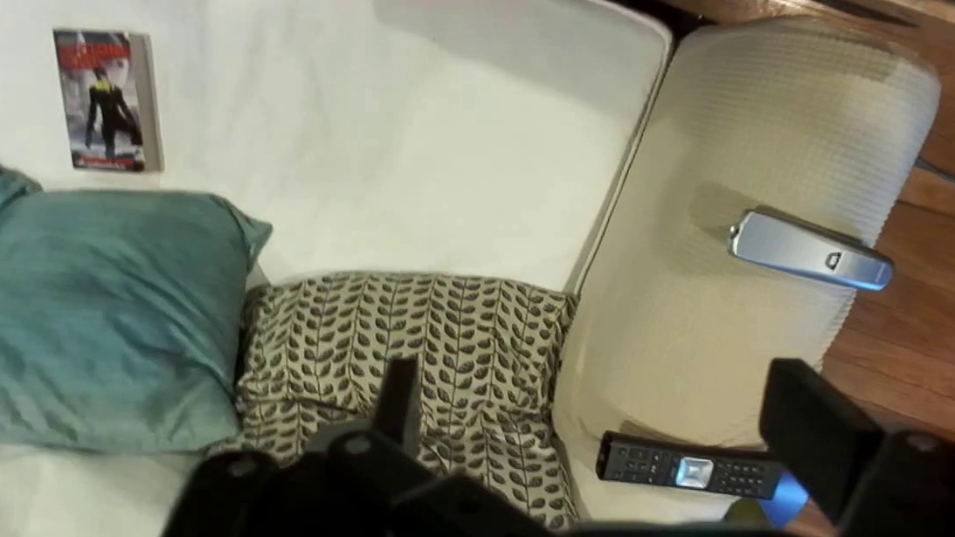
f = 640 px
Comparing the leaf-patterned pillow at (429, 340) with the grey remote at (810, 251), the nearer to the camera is the grey remote.
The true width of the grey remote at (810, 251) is 4.7cm.
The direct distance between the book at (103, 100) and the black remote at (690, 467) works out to 83.3cm.
